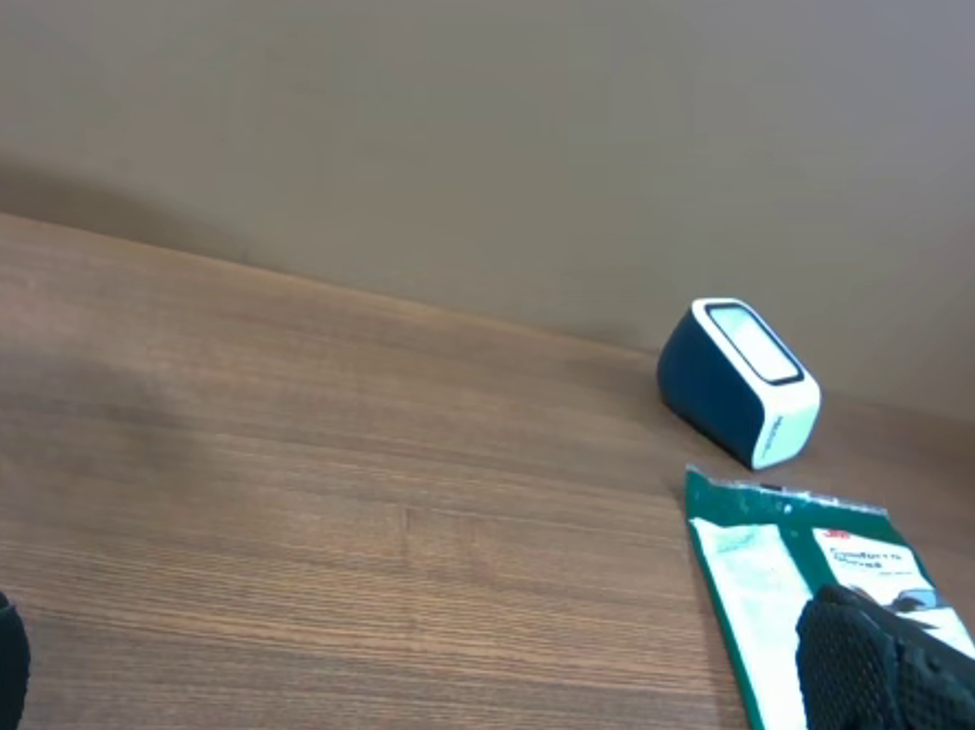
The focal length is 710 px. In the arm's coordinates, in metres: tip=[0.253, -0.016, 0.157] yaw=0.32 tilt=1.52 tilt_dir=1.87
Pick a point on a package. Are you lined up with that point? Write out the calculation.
Package: pixel (785, 542)
Spot straight below the gripper: below the image
Gap right in the image: about 0.270 m
Gap up in the image: about 0.260 m
Image right, in the arm's axes = (cos(yaw), sin(yaw)) = (cos(0.32), sin(0.32)) = (0.949, 0.315)
Image up, in the arm's axes = (-sin(yaw), cos(yaw)) = (-0.315, 0.949)
Move = gap right * image right + gap up * image up = 0.270 * (0.949, 0.315) + 0.260 * (-0.315, 0.949) = (0.174, 0.332) m
Goal = tip + move = (0.253, -0.016) + (0.174, 0.332) = (0.427, 0.316) m
Distance to move = sqrt(0.174^2 + 0.332^2) = 0.375 m
Lined up (within 0.02 m)? 0.375 >= 0.02, so no
